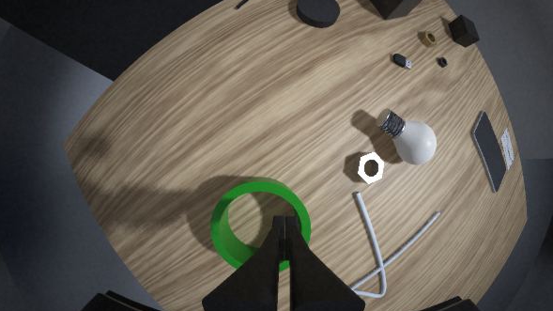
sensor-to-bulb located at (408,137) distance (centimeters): 19.6
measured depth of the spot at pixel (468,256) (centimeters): 24.7
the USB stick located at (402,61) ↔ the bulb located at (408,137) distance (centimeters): 12.1
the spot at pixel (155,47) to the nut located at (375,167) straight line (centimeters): 32.4
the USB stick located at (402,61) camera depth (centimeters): 23.3
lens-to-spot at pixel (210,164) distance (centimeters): 22.6
